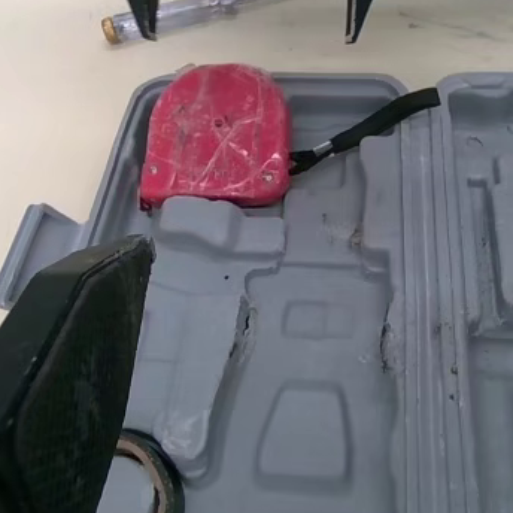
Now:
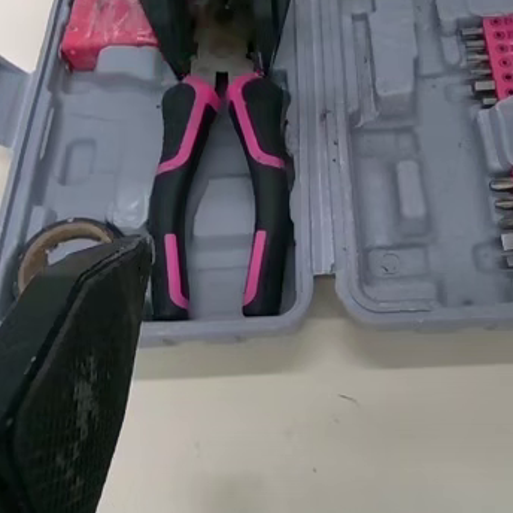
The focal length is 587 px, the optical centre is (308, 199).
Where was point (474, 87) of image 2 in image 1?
out of view
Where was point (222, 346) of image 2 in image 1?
out of view
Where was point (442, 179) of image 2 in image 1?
out of view
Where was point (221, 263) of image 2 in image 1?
out of view
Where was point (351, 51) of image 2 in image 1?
[469, 234]
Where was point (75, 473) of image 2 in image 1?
on the gripper
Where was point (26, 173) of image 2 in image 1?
hidden
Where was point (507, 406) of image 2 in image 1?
out of view
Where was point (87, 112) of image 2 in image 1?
hidden
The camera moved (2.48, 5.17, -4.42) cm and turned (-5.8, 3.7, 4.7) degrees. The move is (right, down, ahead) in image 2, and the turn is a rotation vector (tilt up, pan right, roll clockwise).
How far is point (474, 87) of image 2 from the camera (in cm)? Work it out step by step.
Same point in image 1: out of view, so can't triangulate
Estimated depth: about 24.1 cm
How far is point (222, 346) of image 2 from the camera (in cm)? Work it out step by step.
Same point in image 1: out of view, so can't triangulate
Estimated depth: about 21.5 cm
